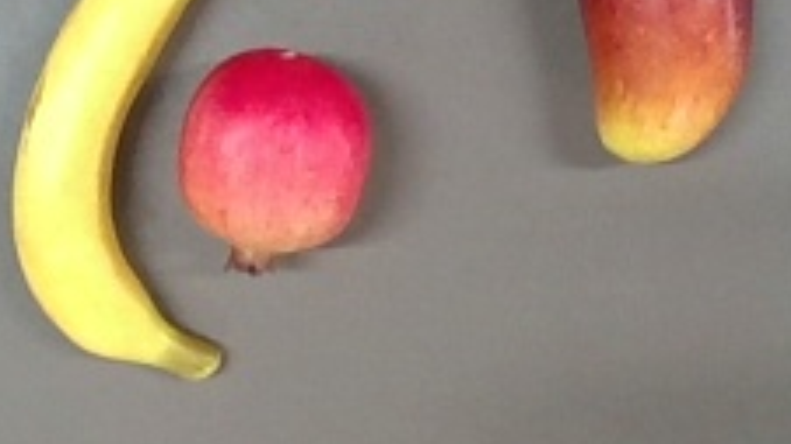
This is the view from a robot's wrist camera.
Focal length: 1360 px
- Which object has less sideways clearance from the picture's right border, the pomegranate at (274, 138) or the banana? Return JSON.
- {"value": "the pomegranate"}
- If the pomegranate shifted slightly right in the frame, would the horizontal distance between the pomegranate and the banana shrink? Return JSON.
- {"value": "no"}
